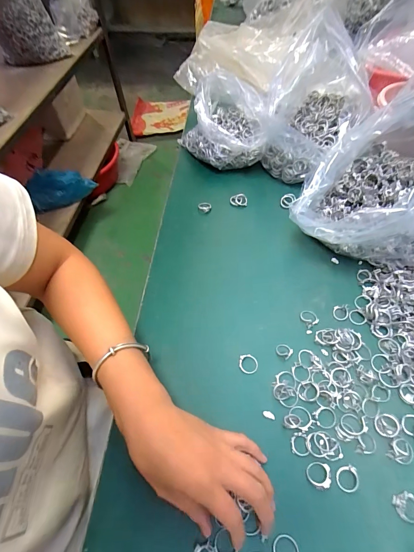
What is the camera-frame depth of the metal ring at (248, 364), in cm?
34.4
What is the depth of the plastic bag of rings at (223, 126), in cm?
52.5
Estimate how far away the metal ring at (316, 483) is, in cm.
28.2
